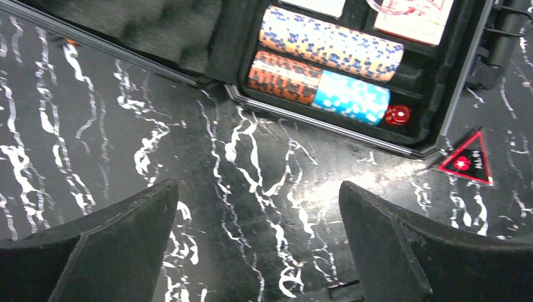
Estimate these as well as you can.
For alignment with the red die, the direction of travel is right.
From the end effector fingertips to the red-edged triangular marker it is 11 in.
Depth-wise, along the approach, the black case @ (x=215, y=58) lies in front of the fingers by 6 in.
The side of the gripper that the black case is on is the left.
